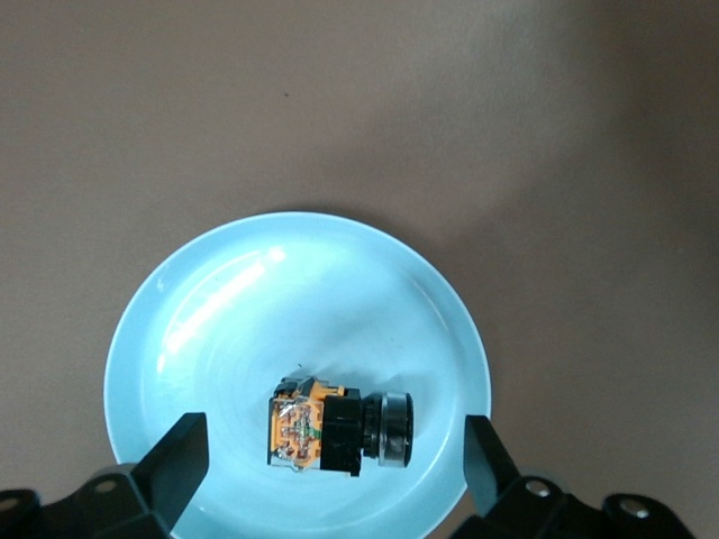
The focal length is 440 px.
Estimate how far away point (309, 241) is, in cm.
20.8
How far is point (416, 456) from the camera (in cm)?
22.6
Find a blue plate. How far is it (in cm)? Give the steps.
Location: (273, 297)
Opposite edges: (106, 375), (488, 375)
Size in the image = 488 − 106 = 382 px
Real size ≈ 18.4 cm
Depth = focal length × real size / size in the image = 440 × 18.4 / 382 = 21.2 cm
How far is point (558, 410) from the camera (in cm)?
23.3
